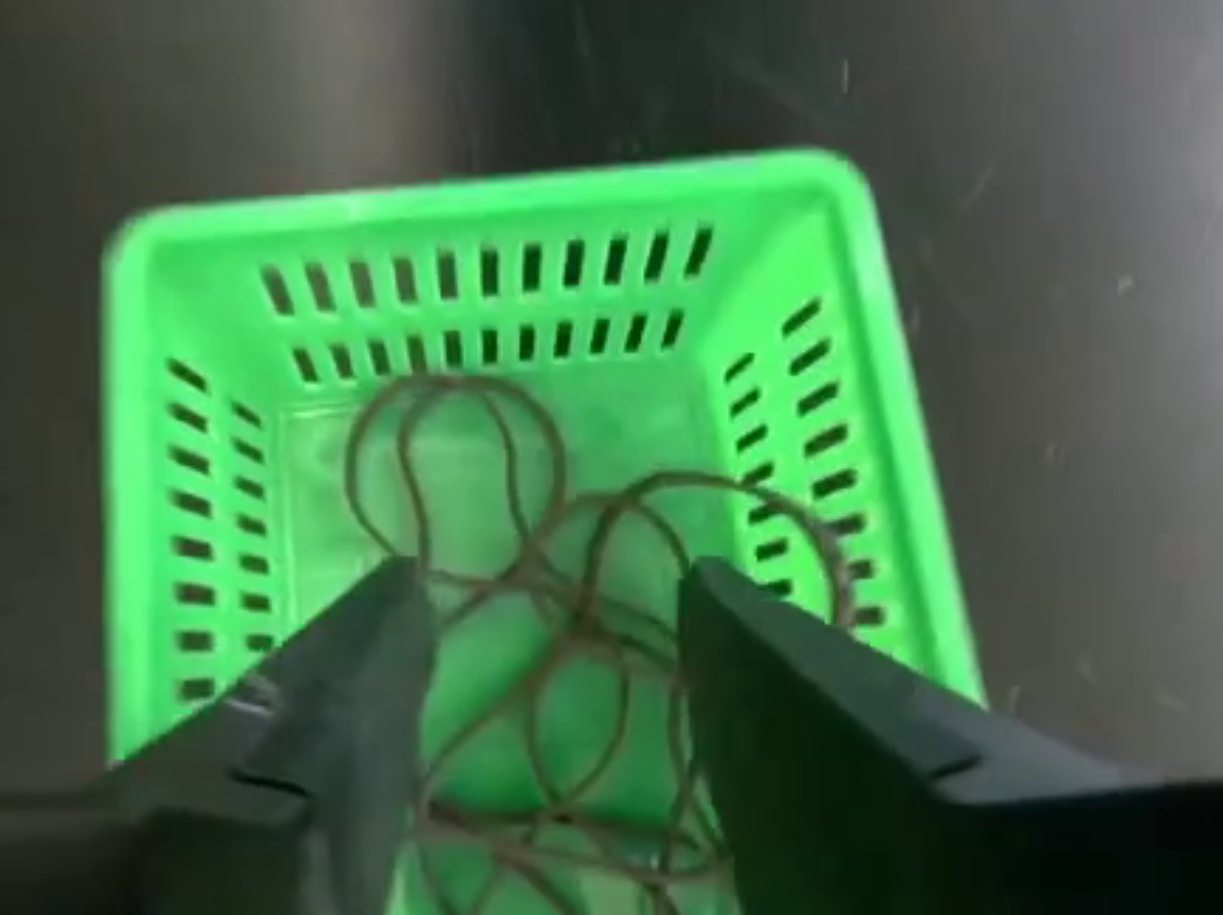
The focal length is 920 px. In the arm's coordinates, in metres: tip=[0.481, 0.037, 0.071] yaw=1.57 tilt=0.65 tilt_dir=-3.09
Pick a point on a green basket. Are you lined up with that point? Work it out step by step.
Green basket: at (670, 289)
Spot straight below the gripper: (554, 658)
Gap right in the picture ≈ 0.020 m
Gap up in the picture ≈ 0.062 m
Picture right, in the arm's axes = (cos(yaw), sin(yaw)) = (cos(1.57), sin(1.57)) = (0.001, 1.000)
Picture up, in the arm's axes = (-sin(yaw), cos(yaw)) = (-1.000, 0.001)
Move = gap right × picture right + gap up × picture up = 0.020 × (0.001, 1.000) + 0.062 × (-1.000, 0.001) = (-0.062, 0.020) m
New position = tip + move = (0.481, 0.037) + (-0.062, 0.020) = (0.419, 0.057) m
Distance to move = √((-0.062)² + 0.020²) = 0.065 m
Lined up (within 0.02 m)? 0.065 ≥ 0.02, so no
